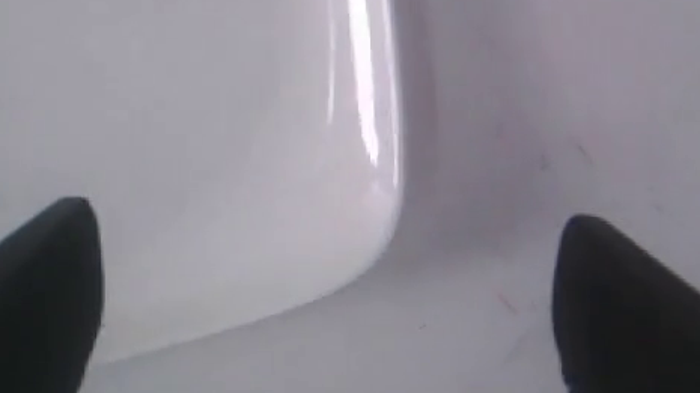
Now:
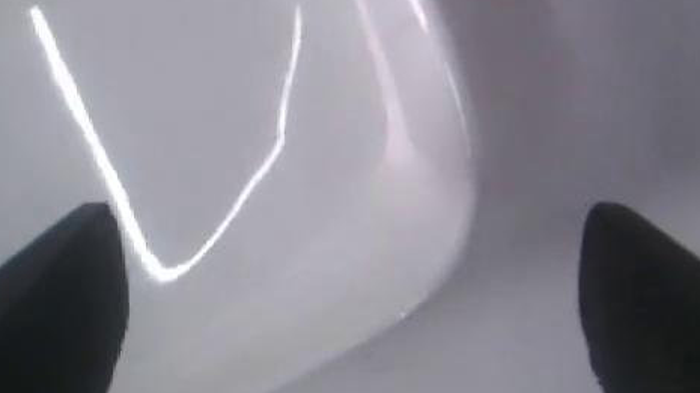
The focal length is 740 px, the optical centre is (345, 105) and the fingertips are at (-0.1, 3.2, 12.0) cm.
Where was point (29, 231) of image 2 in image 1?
[33, 205]
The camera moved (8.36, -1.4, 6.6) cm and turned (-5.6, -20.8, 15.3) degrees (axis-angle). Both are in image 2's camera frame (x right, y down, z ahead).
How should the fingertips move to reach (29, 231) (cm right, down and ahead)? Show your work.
Same point in image 1: (33, 205)
Lens distortion: small
Without the rotation = (33, 205) rotated by (5.6, 20.8, -15.3) degrees = (342, 166)
Disparity in x = 342 - 29 = 313 px
Pixels from centre = 342 - 345 = -3 px
Depth = (focal length * move right - pixels from centre * move ahead) / disparity = (740 * 8.36 - (-3) * 6.6) / 313 = (6186.4 - (-19.8)) / 313 = 6206.2 / 313 = 19.8 cm
Right of the camera = (x - centre x) * depth / focal length = (29 - 345) * 19.8 / 740 = -8.5 cm
Down from the camera = (y - centre y) * depth / focal length = (231 - 105) * 19.8 / 740 = 3.4 cm
From the fingertips = (right, down, depth) - fingertips = (-8.5, 3.4, 19.8) - (-0.1, 3.2, 12.0) = (-8.4, 0.2, 7.8) cm
Would the fingertips close on that exact spot? no
